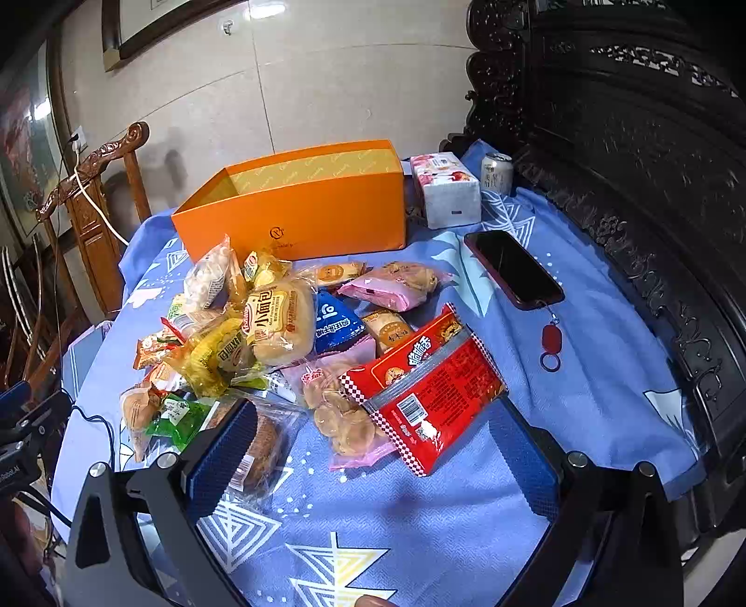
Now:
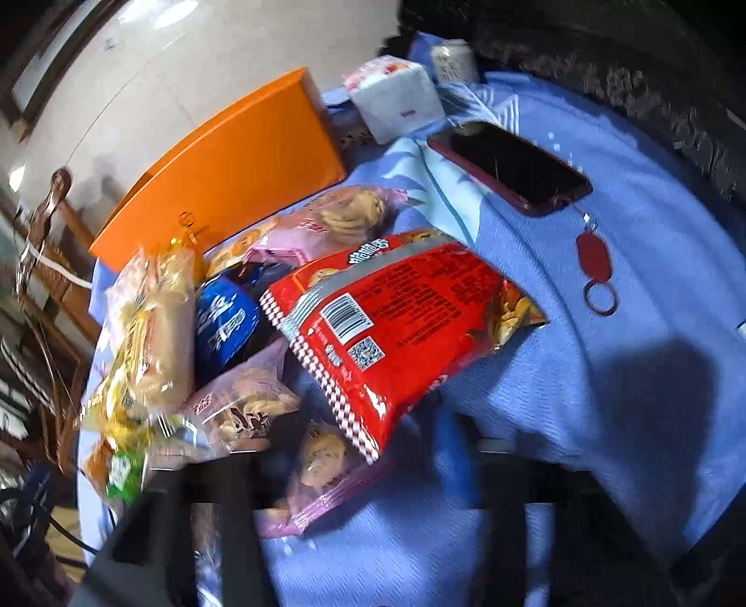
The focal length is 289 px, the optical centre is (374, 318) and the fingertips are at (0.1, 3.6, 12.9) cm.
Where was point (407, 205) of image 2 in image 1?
[449, 284]
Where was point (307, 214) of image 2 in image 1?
[391, 274]
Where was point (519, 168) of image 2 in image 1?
[520, 276]
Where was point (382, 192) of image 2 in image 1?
[437, 272]
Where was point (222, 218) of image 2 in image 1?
[305, 243]
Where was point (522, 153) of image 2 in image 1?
[525, 266]
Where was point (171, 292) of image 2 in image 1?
[308, 286]
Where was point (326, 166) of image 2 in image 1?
[393, 236]
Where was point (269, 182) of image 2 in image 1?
[349, 232]
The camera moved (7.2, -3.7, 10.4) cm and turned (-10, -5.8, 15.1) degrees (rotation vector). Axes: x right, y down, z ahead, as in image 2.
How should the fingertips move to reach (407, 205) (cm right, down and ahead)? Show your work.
Same point in image 1: (449, 284)
Lens distortion: small
With the camera's turn undone = (449, 284) rotated by (10, 5.8, -15.1) degrees = (466, 206)
Shift in x = 466 - 407 = 59 px
Pixels from centre = 466 - 374 = 92 px
Depth = (focal length × move right - pixels from centre × move ahead) / shift = (289 × 7.2 - 92 × 10.4) / 59 = (2080.8 - 956.8) / 59 = 1124 / 59 = 19.1 cm
Right of the camera ≈ 2.3 cm
Down from the camera ≈ -7.8 cm
From the fingertips = (right, down, depth) - fingertips = (2.3, -7.8, 19.1) - (0.1, 3.6, 12.9) = (2.2, -11.4, 6.2) cm
If I closed now, would that point be between the fingertips? no
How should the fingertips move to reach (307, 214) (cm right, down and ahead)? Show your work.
Same point in image 1: (391, 274)
Lens distortion: small
With the camera's turn undone = (391, 274) rotated by (10, 5.8, -15.1) degrees = (402, 213)
Shift in x = 402 - 307 = 95 px
Pixels from centre = 402 - 374 = 28 px
Depth = (focal length × move right - pixels from centre × move ahead) / shift = (289 × 7.2 - 28 × 10.4) / 95 = (2080.8 - 291.2) / 95 = 1789.6 / 95 = 18.8 cm
Right of the camera ≈ -4.6 cm
Down from the camera ≈ -7.2 cm
From the fingertips = (right, down, depth) - fingertips = (-4.6, -7.2, 18.8) - (0.1, 3.6, 12.9) = (-4.7, -10.8, 5.9) cm
If I closed now, would that point be between the fingertips? no
